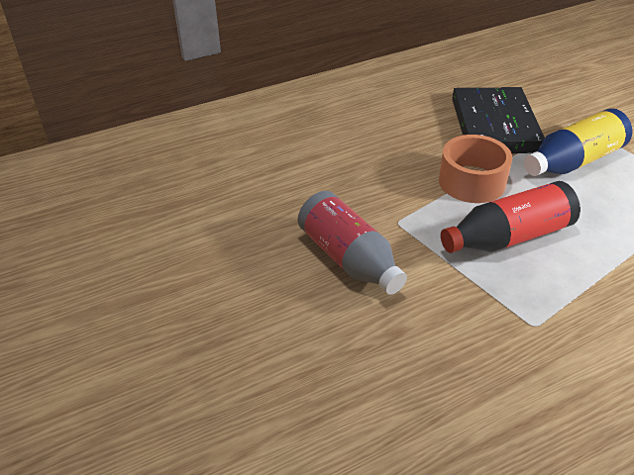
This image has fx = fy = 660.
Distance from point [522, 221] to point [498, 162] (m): 0.152
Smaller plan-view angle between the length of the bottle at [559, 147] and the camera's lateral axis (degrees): 32
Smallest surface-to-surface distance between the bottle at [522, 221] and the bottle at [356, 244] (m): 0.068
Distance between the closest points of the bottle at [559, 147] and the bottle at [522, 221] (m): 0.040
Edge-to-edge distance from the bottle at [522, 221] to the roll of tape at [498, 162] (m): 0.039
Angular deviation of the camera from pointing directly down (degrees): 47
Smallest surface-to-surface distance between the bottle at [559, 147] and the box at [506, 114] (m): 0.009
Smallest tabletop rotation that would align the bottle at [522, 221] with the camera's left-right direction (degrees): 24
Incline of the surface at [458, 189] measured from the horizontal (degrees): 90
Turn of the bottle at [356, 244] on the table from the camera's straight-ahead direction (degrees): 35
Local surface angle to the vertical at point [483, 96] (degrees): 90
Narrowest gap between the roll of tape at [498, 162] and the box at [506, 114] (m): 0.021
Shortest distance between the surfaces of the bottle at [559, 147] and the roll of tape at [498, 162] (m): 0.023
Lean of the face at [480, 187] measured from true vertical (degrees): 0
